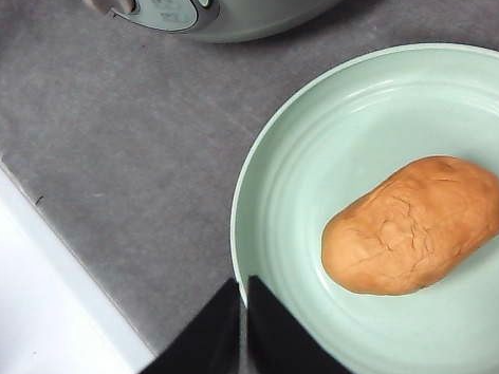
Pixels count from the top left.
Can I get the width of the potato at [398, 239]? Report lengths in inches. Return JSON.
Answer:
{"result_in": 1.9}
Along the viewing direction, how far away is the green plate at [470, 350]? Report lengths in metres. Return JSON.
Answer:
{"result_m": 0.240}
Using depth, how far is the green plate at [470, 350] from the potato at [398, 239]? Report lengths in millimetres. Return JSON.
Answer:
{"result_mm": 76}
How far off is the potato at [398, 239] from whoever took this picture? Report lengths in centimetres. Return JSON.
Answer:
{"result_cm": 21.8}
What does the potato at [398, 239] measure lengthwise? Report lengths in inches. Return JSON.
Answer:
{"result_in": 3.4}
